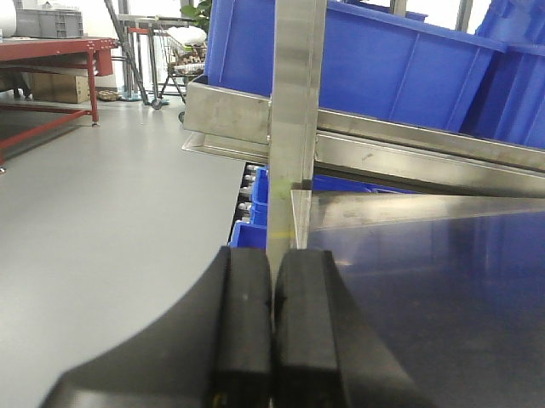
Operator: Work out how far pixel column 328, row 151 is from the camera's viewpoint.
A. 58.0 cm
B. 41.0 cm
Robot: A. 58.0 cm
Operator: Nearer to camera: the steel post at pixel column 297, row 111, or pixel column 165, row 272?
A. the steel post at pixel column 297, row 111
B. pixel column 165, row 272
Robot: A. the steel post at pixel column 297, row 111
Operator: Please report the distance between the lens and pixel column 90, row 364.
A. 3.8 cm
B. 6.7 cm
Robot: B. 6.7 cm
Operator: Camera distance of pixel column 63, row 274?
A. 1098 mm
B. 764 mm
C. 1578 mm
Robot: C. 1578 mm
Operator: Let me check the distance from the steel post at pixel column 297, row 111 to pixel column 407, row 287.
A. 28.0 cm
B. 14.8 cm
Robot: A. 28.0 cm
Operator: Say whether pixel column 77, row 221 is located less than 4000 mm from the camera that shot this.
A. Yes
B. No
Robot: A. Yes
